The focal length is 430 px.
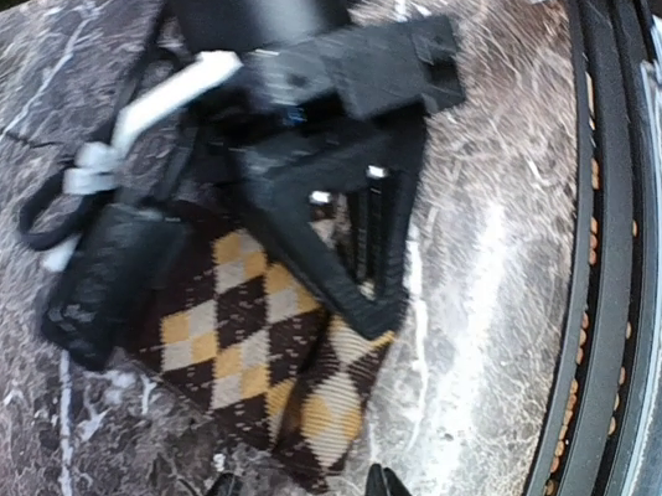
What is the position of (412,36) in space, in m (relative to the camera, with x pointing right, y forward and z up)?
(0.021, 0.099, 0.054)

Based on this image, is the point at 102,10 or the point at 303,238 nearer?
the point at 303,238

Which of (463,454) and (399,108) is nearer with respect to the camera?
(399,108)

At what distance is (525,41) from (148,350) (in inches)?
10.91

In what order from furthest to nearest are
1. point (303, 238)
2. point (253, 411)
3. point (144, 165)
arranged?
point (144, 165)
point (253, 411)
point (303, 238)

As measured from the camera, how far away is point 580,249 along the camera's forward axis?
0.634ft

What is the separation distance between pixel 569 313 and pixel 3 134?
0.350 metres

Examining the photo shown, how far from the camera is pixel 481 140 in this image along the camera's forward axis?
0.210m

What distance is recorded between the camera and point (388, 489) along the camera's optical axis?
0.078 metres

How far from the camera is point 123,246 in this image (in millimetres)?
103

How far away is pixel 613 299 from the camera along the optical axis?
0.185 meters

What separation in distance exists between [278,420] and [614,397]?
0.536ft

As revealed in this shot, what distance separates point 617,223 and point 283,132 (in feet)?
0.625

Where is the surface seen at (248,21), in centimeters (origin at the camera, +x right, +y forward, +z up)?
(-2.2, 10.5, 6.3)

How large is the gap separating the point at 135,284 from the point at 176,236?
18mm

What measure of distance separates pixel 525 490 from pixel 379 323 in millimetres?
109

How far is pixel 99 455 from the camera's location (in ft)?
0.533

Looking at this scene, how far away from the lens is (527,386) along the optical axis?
0.174 metres

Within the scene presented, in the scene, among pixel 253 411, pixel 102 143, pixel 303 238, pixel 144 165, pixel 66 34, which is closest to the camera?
pixel 102 143

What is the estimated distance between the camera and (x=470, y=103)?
0.712ft

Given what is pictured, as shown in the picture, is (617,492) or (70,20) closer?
(617,492)

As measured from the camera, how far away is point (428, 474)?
0.164 metres

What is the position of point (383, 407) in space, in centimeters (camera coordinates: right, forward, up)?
(2.3, 17.2, -6.8)
